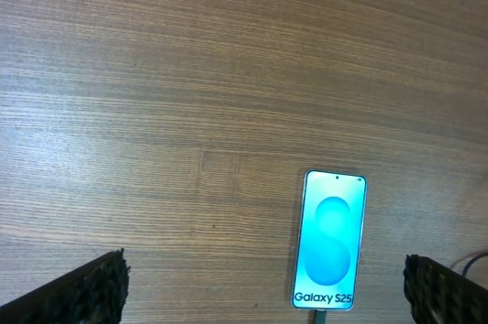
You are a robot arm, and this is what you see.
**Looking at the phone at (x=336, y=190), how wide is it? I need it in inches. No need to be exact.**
approximately 3 inches

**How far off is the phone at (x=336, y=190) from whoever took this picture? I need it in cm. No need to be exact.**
approximately 32 centimetres

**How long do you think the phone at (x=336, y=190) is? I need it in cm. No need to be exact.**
approximately 14 centimetres

